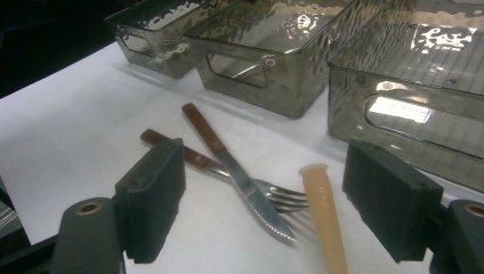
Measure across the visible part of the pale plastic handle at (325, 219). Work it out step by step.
Physical size ≈ 1.5 cm
Edges: (314, 222), (337, 217)
Size in pixels = √((337 - 314)² + (222 - 217)²) = 24 px
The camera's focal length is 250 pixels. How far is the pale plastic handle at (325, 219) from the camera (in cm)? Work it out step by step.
Depth = focal length × physical size / size in pixels = 250 × 1.5 / 24 = 15.6 cm
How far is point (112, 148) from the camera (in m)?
0.288
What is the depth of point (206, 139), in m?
0.253
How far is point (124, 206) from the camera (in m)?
0.064
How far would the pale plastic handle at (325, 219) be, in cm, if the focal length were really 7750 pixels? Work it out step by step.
Depth = focal length × physical size / size in pixels = 7750 × 1.5 / 24 = 484.4 cm
